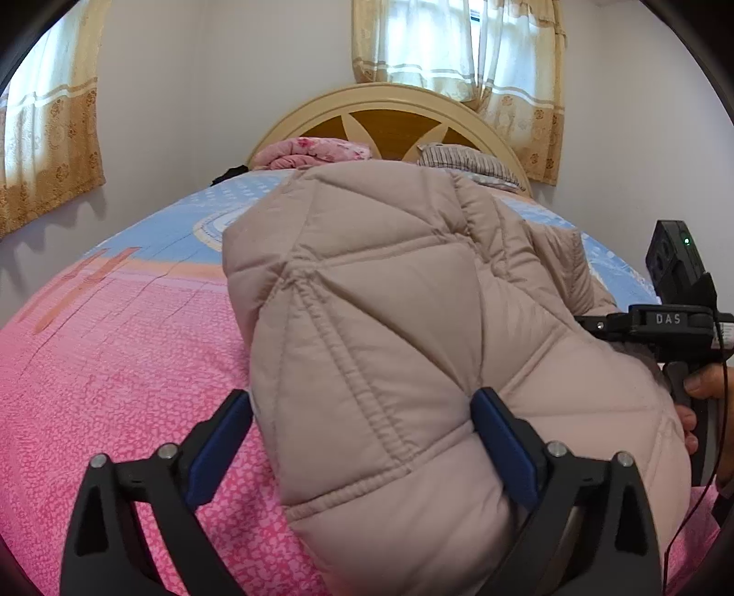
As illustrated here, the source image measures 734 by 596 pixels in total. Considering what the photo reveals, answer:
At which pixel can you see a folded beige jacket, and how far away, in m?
(413, 344), 0.096 m

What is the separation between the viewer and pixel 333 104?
1.388 m

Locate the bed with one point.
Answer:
[115, 367]

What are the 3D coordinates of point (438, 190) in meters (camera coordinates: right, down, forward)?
(0.046, -0.070, 0.147)

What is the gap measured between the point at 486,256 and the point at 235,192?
84.6 cm

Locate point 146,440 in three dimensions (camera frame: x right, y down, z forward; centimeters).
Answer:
(-15.2, 9.2, 14.3)

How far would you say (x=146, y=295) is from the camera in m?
0.285

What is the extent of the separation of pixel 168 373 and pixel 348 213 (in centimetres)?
20.0

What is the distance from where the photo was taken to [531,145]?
1.356 meters

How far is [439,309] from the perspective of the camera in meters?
0.104

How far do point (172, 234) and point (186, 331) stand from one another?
349mm

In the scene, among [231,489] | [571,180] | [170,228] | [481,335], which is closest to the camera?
[481,335]

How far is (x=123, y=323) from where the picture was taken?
0.237 metres

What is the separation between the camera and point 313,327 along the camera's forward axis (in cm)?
9.5

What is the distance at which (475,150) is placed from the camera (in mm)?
1359

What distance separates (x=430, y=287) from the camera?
4.20 inches

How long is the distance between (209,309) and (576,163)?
2.297 m

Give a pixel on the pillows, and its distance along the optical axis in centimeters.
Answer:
[464,158], 129.5 centimeters

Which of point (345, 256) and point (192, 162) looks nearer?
point (345, 256)

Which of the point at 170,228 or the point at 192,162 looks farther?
the point at 192,162
